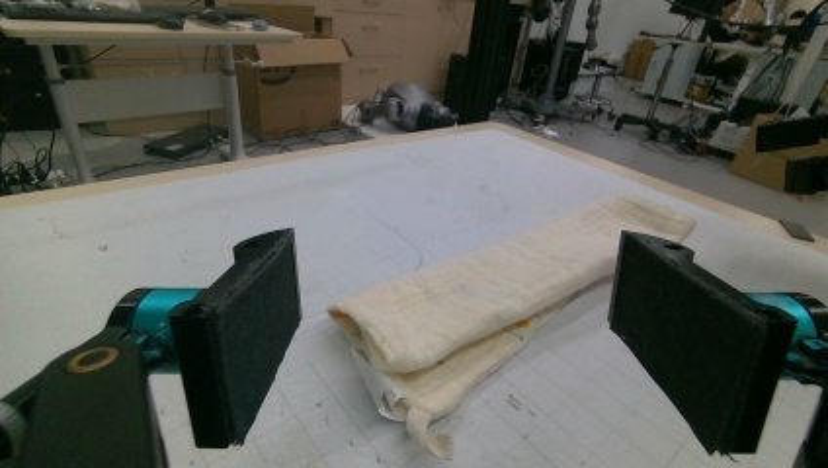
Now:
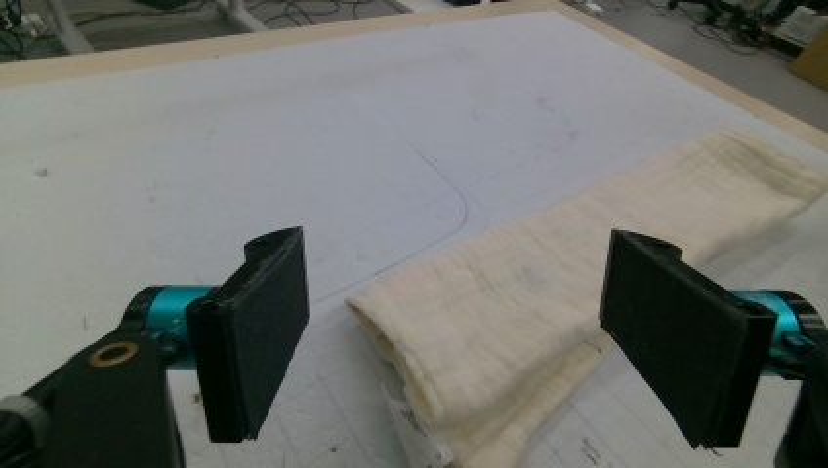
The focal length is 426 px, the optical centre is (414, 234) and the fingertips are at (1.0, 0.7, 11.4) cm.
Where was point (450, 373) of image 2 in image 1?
[401, 340]
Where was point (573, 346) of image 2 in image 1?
[495, 329]
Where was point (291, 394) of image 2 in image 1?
[287, 373]
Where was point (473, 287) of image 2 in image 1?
[421, 298]
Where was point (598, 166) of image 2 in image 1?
[526, 227]
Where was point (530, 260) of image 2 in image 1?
[464, 280]
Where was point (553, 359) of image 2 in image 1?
[482, 340]
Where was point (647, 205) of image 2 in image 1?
[556, 244]
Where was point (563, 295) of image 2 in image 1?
[487, 297]
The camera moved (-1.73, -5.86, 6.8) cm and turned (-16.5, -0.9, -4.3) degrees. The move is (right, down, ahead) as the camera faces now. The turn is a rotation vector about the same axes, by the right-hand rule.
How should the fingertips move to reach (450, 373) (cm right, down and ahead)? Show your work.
In image 1: (401, 340)
Lens distortion: small
With the camera's turn undone = (401, 340) rotated by (16.5, 0.9, 4.3) degrees = (405, 214)
Disparity in y = 214 - 373 = -159 px
Pixels from centre = 214 - 234 = -20 px
Depth = (focal length * move down - pixels from centre * move ahead) / disparity = (426 * (-5.86) - (-20) * 6.8) / (-159) = (-2496.36 - (-136)) / (-159) = -2360.36 / (-159) = 14.8 cm
Right of the camera = (x - centre x) * depth / focal length = (450 - 414) * 14.8 / 426 = 1.3 cm
Down from the camera = (y - centre y) * depth / focal length = (373 - 234) * 14.8 / 426 = 4.8 cm
Offset = (right, down, depth) - fingertips = (1.3, 4.8, 14.8) - (1.0, 0.7, 11.4) = (0.3, 4.1, 3.4) cm
Would the fingertips close on that exact spot? no
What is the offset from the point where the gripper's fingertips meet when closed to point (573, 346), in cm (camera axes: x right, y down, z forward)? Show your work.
In image 1: (495, 329)
Lens distortion: small
With the camera's turn undone = (495, 329) rotated by (16.5, 0.9, 4.3) degrees = (497, 211)
Disparity in y = 211 - 346 = -135 px
Pixels from centre = 211 - 234 = -23 px
Depth = (focal length * move down - pixels from centre * move ahead) / disparity = (426 * (-5.86) - (-23) * 6.8) / (-135) = (-2496.36 - (-156.4)) / (-135) = -2339.96 / (-135) = 17.3 cm
Right of the camera = (x - centre x) * depth / focal length = (573 - 414) * 17.3 / 426 = 6.5 cm
Down from the camera = (y - centre y) * depth / focal length = (346 - 234) * 17.3 / 426 = 4.5 cm
Offset = (right, down, depth) - fingertips = (6.5, 4.5, 17.3) - (1.0, 0.7, 11.4) = (5.5, 3.8, 5.9) cm
Would the fingertips close on that exact spot? no
